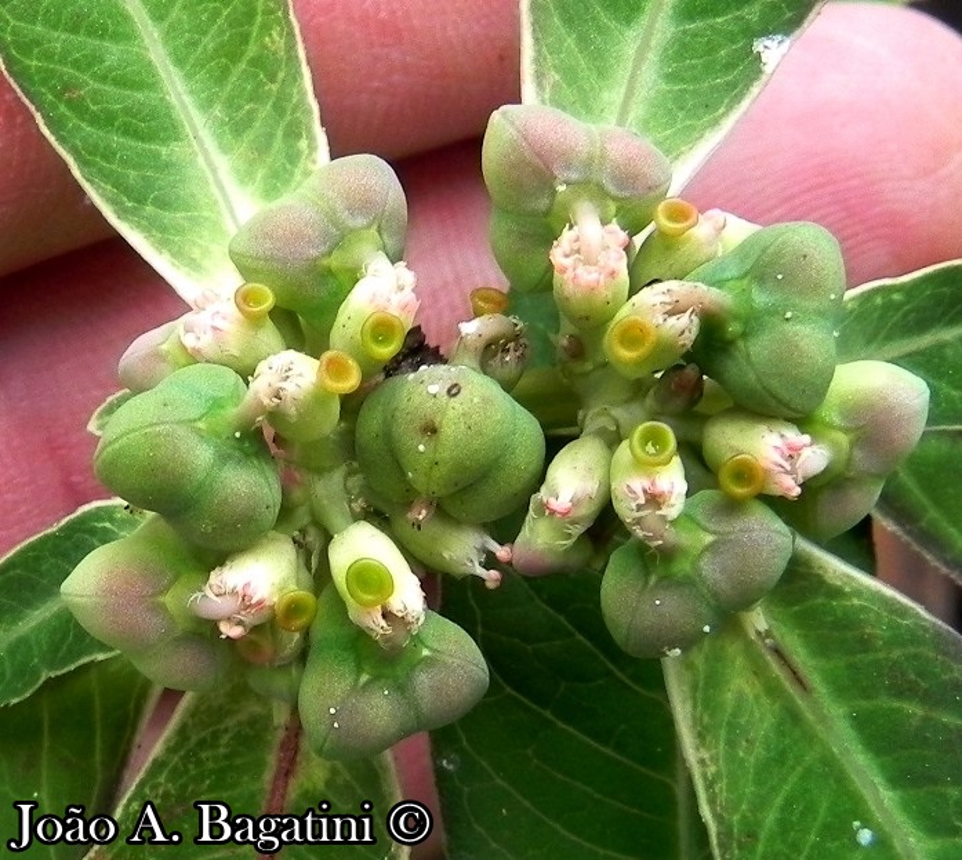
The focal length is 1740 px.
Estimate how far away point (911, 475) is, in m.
0.073
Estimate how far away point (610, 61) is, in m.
0.066
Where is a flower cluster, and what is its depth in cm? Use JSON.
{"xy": [456, 445], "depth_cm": 5.3}
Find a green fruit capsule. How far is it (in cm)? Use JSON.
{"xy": [774, 319], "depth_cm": 5.4}
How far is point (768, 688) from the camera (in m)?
0.061
